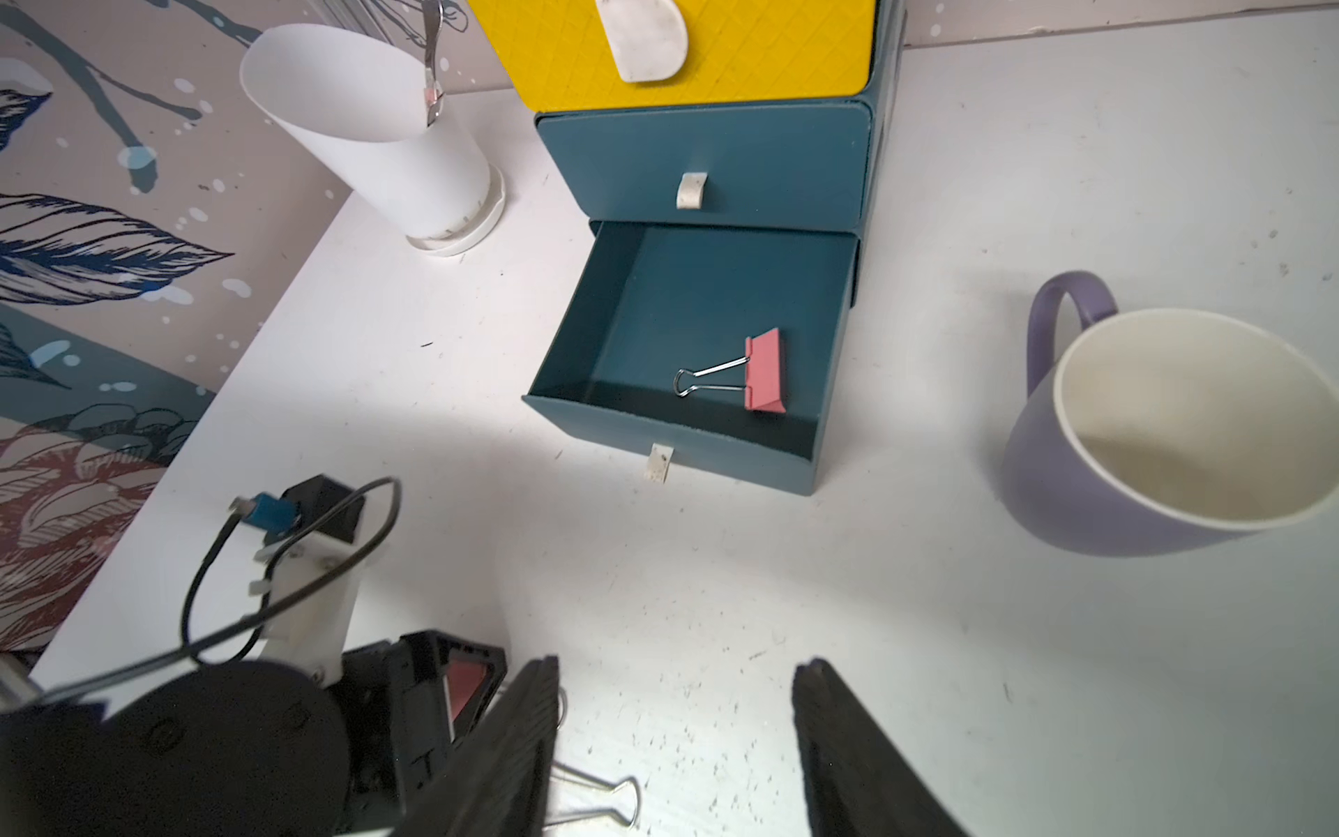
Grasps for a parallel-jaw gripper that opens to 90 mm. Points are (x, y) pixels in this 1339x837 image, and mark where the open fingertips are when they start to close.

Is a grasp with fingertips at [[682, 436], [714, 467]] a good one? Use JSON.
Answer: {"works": false, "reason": "finger_hits_object"}

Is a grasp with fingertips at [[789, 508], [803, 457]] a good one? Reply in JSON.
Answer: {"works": false, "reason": "off_balance"}

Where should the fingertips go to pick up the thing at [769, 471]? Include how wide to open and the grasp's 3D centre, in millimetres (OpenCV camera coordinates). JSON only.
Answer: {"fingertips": [[651, 405], [688, 487]], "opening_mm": 58, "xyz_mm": [-1, 17, 290]}

